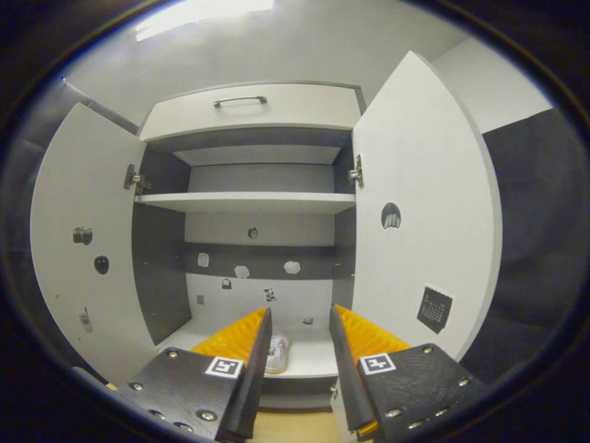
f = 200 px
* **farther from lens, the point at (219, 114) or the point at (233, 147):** the point at (233, 147)
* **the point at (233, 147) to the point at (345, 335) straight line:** 49.2 cm
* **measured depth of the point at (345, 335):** 9.3 cm
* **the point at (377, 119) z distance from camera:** 23.1 cm
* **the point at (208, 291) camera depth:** 56.6 cm
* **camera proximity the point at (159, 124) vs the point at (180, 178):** the point at (159, 124)
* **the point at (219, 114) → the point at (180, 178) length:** 29.0 cm
